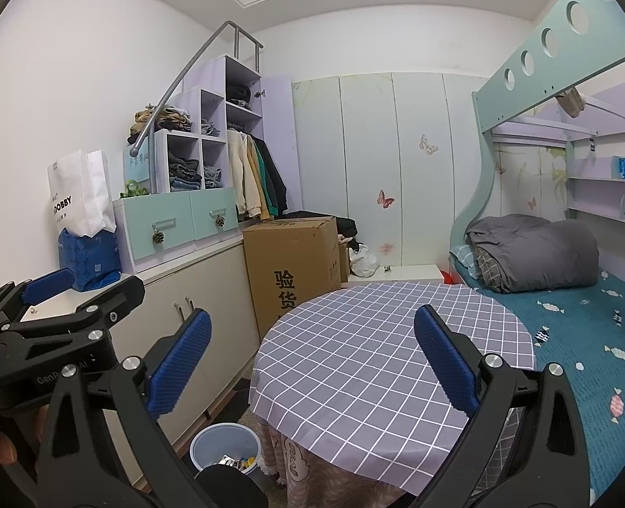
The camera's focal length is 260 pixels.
Query: Find which of the point at column 193, row 430 and the point at column 420, row 195 lies farther from the camera.
Result: the point at column 420, row 195
Query: Next: the point at column 94, row 281 or the point at column 401, row 430, which is closer to the camera?
Result: the point at column 401, row 430
Query: How far is the point at column 356, row 266 from where the picture was taken?
Result: ~1753 millimeters
Query: Give me the range from the camera to the point at column 270, row 59.
Result: ~1701 millimeters
Query: Give the depth of the point at column 191, row 347 relative to the camera.
Result: ~88 millimeters
Query: Roughly how far is the point at column 401, row 430 from the point at column 94, row 281 in the actual scene?
Result: ~1029 millimeters
Query: how far apart the point at column 420, row 195 and the point at column 191, row 347
Result: ~1894 millimeters
